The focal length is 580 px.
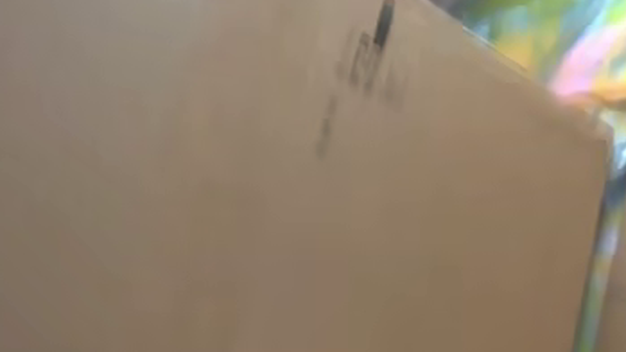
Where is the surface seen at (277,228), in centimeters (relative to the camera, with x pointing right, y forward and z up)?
(-3.6, 60.1, -5.5)

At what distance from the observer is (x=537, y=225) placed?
807 mm

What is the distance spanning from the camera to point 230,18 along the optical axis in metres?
0.570

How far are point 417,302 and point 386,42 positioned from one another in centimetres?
30.8

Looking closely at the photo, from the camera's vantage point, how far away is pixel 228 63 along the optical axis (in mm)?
572

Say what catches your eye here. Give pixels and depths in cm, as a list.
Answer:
- cardboard wall [223,252]: 57.2 cm

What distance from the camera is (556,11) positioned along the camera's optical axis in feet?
3.515

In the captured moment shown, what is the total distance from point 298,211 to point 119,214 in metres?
0.179

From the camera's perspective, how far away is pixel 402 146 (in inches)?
26.79

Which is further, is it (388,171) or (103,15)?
(388,171)

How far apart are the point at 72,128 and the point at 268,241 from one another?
0.209 metres

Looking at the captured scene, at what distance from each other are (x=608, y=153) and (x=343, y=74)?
502 mm

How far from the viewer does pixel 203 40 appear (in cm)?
55.8

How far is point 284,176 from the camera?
1.981 ft

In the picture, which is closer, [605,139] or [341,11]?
[341,11]

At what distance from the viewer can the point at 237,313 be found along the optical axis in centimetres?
58.1

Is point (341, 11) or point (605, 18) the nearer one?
point (341, 11)

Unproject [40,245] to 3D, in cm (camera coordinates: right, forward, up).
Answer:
(-22.4, 49.0, -5.8)
